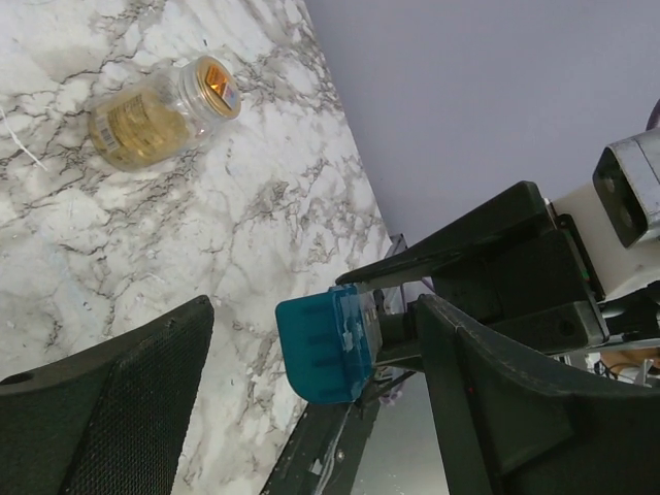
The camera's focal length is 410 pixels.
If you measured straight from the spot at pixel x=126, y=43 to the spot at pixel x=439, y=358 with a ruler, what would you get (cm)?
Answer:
approximately 33.4 cm
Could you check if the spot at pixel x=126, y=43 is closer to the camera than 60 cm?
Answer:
yes
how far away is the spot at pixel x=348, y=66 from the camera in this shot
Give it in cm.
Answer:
approximately 72.6 cm
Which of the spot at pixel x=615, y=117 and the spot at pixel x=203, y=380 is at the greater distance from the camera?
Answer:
the spot at pixel x=615, y=117
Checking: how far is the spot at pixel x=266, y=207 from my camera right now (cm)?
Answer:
approximately 43.6 cm
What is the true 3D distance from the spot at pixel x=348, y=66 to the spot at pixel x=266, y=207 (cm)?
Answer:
approximately 42.0 cm
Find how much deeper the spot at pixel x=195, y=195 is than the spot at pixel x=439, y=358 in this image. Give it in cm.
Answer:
approximately 22.4 cm
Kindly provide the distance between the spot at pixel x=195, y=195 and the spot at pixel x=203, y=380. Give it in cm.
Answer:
approximately 15.1 cm
